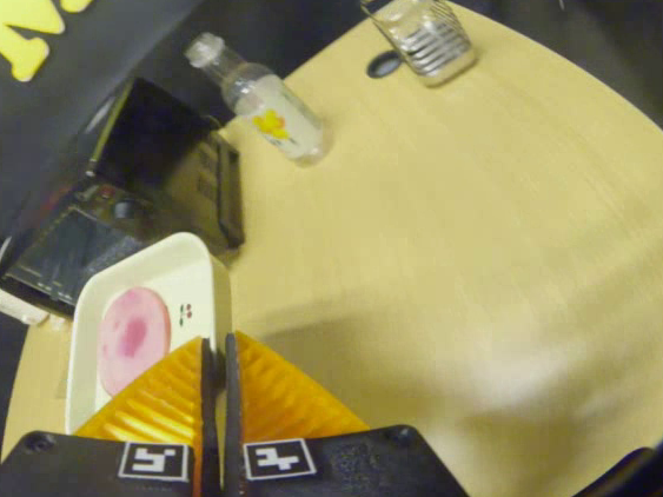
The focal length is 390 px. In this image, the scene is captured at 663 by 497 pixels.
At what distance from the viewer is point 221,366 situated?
134 millimetres

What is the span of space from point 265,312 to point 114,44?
58.5 centimetres

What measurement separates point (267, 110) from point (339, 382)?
0.295 m

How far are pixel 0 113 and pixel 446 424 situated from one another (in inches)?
36.47

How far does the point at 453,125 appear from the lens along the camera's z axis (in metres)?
0.345

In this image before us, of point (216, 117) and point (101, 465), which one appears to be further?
point (216, 117)

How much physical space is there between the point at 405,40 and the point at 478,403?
14.56 inches

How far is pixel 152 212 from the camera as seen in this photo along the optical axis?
33.6 cm

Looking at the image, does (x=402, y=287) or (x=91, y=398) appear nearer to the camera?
(x=91, y=398)

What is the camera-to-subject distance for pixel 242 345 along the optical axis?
5.38 inches

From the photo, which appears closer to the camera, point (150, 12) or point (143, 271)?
point (143, 271)

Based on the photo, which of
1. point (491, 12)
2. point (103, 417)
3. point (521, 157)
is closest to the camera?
point (103, 417)

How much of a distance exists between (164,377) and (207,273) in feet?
0.201

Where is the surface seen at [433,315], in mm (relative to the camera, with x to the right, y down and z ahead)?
(78, 57, 272)

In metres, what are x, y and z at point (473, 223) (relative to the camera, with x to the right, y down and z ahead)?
(0.116, -0.018, 0.290)

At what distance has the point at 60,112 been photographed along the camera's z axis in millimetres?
570

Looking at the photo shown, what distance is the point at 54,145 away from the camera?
24.36 inches

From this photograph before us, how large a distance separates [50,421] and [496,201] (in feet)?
2.563

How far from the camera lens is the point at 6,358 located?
2.823 feet

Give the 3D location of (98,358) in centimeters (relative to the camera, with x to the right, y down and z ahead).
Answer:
(-13.7, 8.6, 19.7)

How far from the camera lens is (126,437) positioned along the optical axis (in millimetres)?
76

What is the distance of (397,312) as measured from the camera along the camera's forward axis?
0.950ft

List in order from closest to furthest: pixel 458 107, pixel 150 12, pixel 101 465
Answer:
1. pixel 101 465
2. pixel 458 107
3. pixel 150 12
